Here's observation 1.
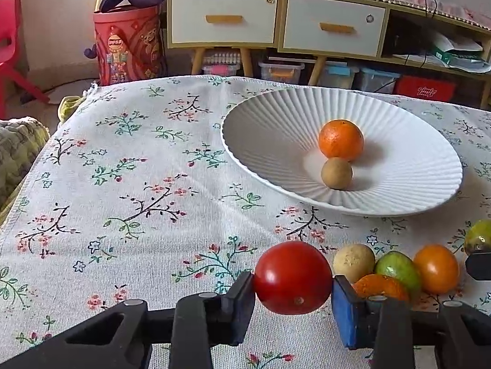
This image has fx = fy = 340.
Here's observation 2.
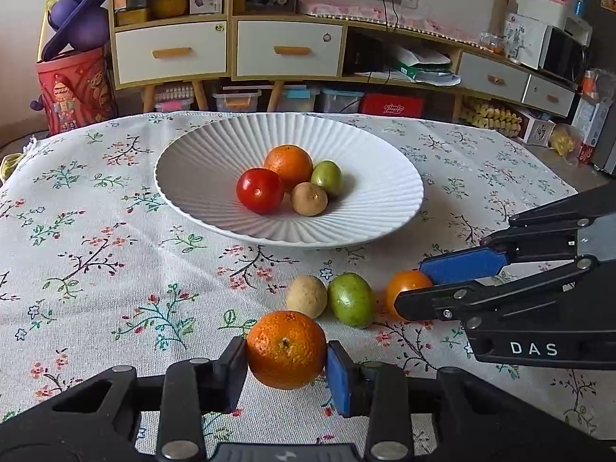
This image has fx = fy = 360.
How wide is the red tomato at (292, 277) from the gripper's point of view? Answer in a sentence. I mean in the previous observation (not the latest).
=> The real width of the red tomato at (292, 277) is roughly 3.4cm.
